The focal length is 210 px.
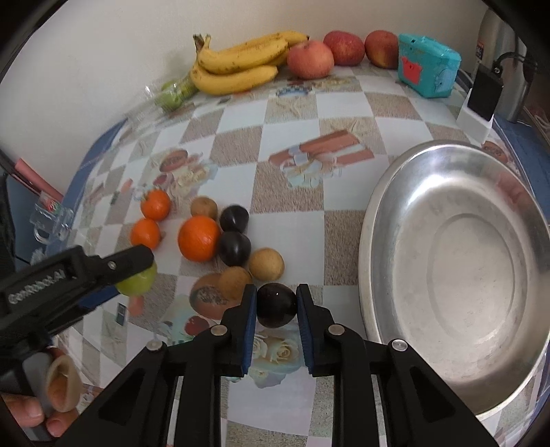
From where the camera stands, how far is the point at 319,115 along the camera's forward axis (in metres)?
0.220

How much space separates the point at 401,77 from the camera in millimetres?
214

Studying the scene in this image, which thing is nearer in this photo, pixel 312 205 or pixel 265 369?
pixel 265 369

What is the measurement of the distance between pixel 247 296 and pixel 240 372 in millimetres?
47

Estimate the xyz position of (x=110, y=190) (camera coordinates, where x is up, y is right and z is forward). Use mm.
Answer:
(85, -301, 297)

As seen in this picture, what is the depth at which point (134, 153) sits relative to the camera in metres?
0.314

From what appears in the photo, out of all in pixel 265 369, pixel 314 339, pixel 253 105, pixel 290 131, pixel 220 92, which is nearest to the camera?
pixel 314 339

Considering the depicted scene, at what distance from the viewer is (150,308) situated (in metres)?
0.183

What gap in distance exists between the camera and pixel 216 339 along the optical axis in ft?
0.238

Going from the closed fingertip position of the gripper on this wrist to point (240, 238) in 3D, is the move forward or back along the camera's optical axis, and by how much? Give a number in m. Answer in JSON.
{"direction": "forward", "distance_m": 0.032}

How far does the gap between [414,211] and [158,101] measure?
461 millimetres

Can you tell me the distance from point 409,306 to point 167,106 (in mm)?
490

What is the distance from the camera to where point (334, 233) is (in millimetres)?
164

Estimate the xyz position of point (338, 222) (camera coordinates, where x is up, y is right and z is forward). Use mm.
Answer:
(12, 53, 167)

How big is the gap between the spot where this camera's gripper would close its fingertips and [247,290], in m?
0.022

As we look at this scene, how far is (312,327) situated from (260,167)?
17.2 cm

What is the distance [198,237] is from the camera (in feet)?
0.525

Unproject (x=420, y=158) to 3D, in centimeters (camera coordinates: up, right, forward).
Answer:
(6.5, 12.3, 13.6)

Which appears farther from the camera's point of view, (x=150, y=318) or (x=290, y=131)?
(x=290, y=131)

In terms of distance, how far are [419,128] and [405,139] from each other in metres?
0.035

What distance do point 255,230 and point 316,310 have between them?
106mm

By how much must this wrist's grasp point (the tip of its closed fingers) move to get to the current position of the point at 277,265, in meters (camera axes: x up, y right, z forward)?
(0.016, 0.002, 0.020)

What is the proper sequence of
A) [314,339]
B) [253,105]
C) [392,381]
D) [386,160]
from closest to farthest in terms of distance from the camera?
[392,381] → [314,339] → [386,160] → [253,105]

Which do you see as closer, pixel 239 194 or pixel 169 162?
pixel 239 194

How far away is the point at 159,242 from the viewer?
21.2 centimetres

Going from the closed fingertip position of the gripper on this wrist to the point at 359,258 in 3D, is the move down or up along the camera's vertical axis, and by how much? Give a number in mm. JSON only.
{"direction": "up", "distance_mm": 23}

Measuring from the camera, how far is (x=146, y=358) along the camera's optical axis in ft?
0.191
